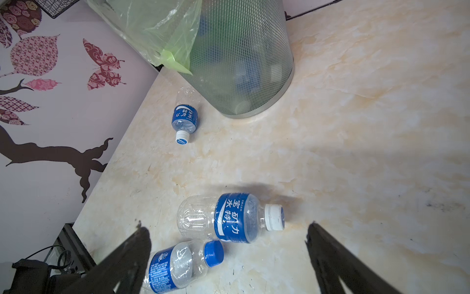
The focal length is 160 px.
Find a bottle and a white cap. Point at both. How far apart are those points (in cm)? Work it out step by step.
Bottle: at (230, 217), depth ≈ 21.9 cm
White cap: at (273, 209), depth ≈ 21.7 cm
Difference across the image ≈ 5.7 cm
Depth difference = 21.9 - 21.7 = 0.2 cm
Straight-line distance = √(difference across the image² + depth difference²) = √(5.7² + 0.2²) = 5.7 cm
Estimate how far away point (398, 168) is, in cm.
20.2
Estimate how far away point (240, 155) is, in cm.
33.2
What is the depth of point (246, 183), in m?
0.299
